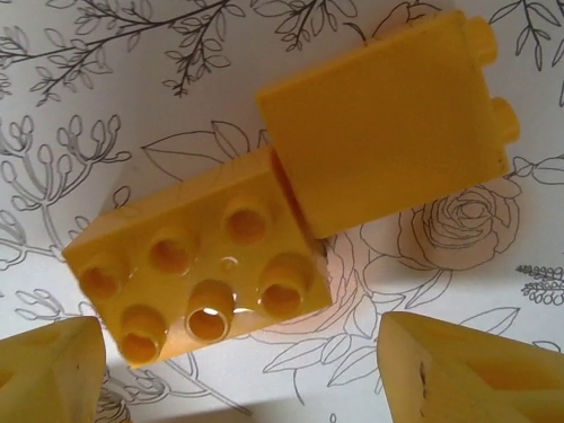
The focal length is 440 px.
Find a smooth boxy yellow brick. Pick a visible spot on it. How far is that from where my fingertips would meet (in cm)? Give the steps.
Where the fingertips would meet: at (241, 334), depth ≈ 9.3 cm
Smooth boxy yellow brick: at (384, 130), depth ≈ 8.1 cm
Ahead = object depth − fingertip depth = 8.1 − 9.3 = -1.2 cm
Right of the fingertips ≈ 2.6 cm
Down from the fingertips ≈ -4.2 cm
Total distance = √(ahead² + right² + down²) = √((-1.2)² + 2.6² + (-4.2)²) = 5.1 cm
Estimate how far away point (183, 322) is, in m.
0.093
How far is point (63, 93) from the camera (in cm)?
10.0
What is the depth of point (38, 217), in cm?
11.1
